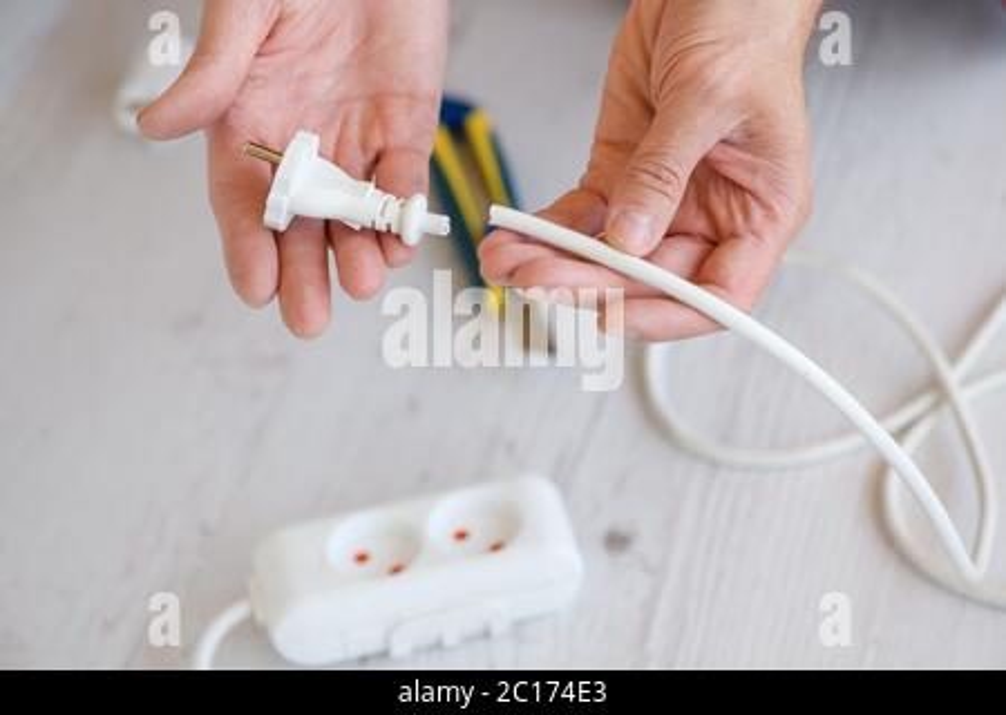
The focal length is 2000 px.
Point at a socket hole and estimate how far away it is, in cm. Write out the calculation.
Pixel: (475, 523)
Opposite edges: (428, 528), (519, 521)
Apparent size = √((519 - 428)² + (528 - 521)²) = 91 px
Actual size ≈ 3.9 cm
Depth = focal length × actual size / apparent size = 2000 × 3.9 / 91 = 85.7 cm
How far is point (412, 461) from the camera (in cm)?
90.2
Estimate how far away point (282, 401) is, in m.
0.919
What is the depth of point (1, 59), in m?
1.032
